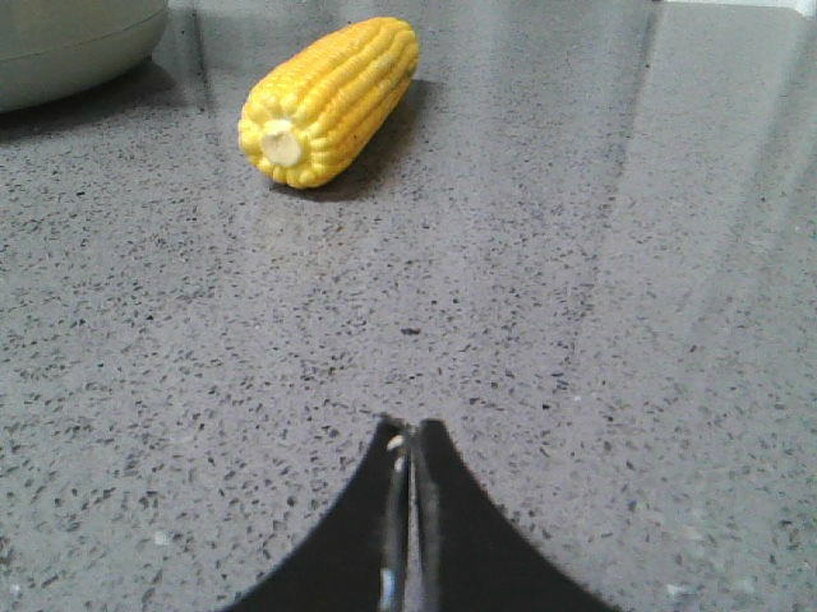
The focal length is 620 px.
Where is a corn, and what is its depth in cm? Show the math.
Location: (310, 115)
Edge pixels: (289, 60), (375, 130)
Apparent span = √((375 - 289)² + (130 - 60)²) = 111 px
True span ≈ 4.7 cm
Distance = focal length · true span / apparent span = 620 · 4.7 / 111 = 26.3 cm
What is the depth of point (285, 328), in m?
0.203
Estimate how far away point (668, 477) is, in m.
0.162
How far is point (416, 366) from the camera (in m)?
0.191
